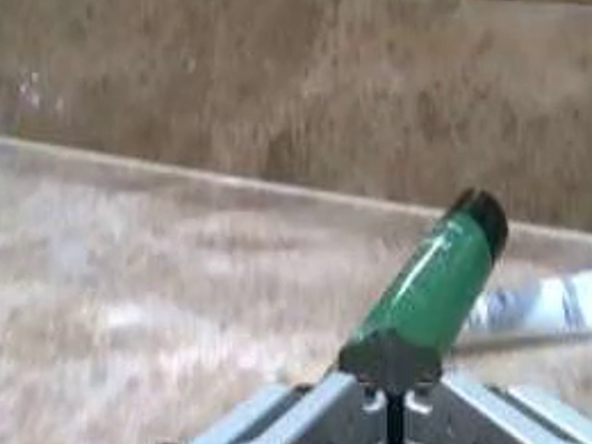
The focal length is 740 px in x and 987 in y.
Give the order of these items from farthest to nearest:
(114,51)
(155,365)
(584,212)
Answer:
(114,51), (584,212), (155,365)

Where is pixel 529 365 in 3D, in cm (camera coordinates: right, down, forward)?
(12.7, 5.8, 40.1)

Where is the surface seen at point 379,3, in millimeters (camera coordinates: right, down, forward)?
(62, -123, 540)

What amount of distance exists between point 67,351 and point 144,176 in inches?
9.02

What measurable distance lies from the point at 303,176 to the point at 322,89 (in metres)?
0.058

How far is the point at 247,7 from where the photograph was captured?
0.592m

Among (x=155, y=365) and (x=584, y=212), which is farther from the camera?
(x=584, y=212)

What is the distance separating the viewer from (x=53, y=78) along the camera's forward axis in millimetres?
704

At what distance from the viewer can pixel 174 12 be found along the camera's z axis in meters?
0.625

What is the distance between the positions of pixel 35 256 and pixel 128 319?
0.118 meters

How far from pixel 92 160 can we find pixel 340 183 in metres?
0.244

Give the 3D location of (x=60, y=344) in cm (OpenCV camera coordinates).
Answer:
(-13.7, 5.3, 45.0)

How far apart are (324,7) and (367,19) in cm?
3.6

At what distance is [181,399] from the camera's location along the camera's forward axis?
0.398m

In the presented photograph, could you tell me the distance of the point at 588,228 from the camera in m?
0.509

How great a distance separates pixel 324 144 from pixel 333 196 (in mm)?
32

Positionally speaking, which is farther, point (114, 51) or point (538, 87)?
point (114, 51)

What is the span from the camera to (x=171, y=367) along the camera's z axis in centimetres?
42.2

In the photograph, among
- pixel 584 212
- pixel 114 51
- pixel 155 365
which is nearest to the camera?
pixel 155 365

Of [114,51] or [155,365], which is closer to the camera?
[155,365]

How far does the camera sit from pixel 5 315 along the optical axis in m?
0.480

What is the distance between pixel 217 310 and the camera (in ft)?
1.530

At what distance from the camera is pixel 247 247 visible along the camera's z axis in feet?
1.760
